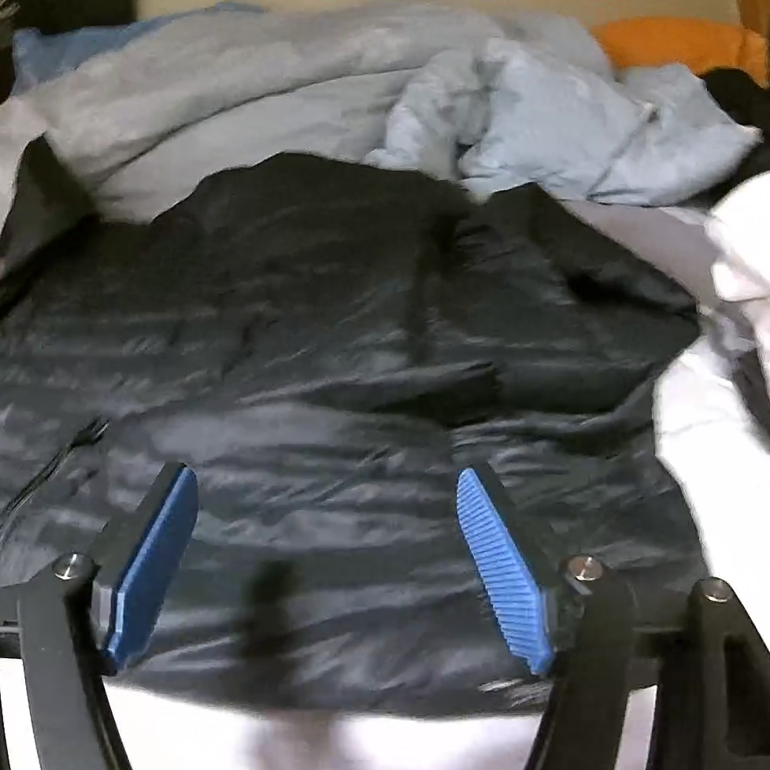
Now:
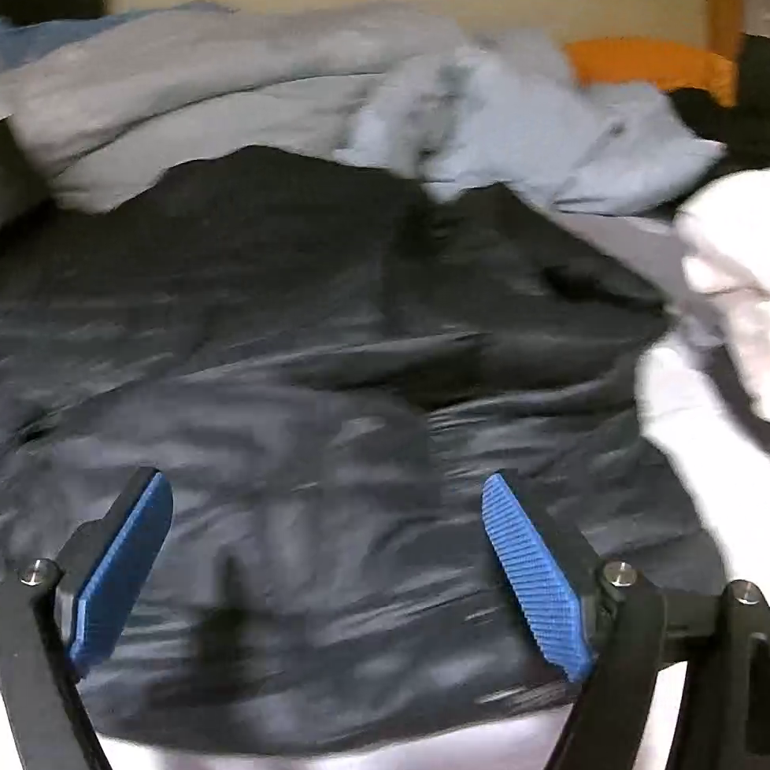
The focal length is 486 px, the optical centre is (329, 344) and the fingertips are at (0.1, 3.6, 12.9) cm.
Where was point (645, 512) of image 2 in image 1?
[651, 536]
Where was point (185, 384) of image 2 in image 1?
[222, 401]
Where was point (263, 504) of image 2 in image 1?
[292, 516]
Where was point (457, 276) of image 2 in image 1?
[484, 288]
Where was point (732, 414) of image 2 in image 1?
[757, 427]
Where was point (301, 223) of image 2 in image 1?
[335, 234]
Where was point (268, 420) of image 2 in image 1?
[299, 437]
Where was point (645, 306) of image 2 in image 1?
[676, 311]
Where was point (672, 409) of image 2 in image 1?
[694, 423]
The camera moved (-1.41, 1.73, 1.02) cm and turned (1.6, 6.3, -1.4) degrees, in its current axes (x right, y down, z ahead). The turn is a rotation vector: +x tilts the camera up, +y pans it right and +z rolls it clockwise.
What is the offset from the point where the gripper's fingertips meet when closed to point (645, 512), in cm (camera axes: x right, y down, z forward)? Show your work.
Match in image 1: (651, 536)
Lens distortion: significant, but it mostly cancels in the depth
With the camera's turn undone = (651, 536) rotated by (-1.6, -6.3, 1.4) degrees = (578, 546)
Parallax in x = 578 - 645 = -67 px
Pixels from centre = 578 - 329 = 249 px
Depth = (focal length × move right - pixels from centre × move ahead) / parallax = (486 × (-1.41) - 249 × 1.02) / (-67) = (-685.26 - 253.98) / (-67) = -939.24 / (-67) = 14.0 cm
Right of the camera ≈ 11.4 cm
Down from the camera ≈ 6.1 cm
From the fingertips = (right, down, depth) - fingertips = (11.4, 6.1, 14.0) - (0.1, 3.6, 12.9) = (11.3, 2.5, 1.1) cm
Would closing now pinch that exact spot? no
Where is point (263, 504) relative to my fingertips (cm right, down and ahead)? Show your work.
Match in image 1: (292, 516)
Lens distortion: small
With the camera's turn undone = (292, 516) rotated by (-1.6, -6.3, 1.4) degrees = (232, 533)
Parallax in x = 232 - 263 = -31 px
Pixels from centre = 232 - 329 = -97 px
Depth = (focal length × move right - pixels from centre × move ahead) / parallax = (486 × (-1.41) - (-97) × 1.02) / (-31) = (-685.26 - (-98.94)) / (-31) = -586.32 / (-31) = 18.9 cm
Right of the camera ≈ -2.7 cm
Down from the camera ≈ 6.5 cm
From the fingertips = (right, down, depth) - fingertips = (-2.7, 6.5, 18.9) - (0.1, 3.6, 12.9) = (-2.8, 2.9, 6.0) cm
Would closing now pinch that exact spot? no
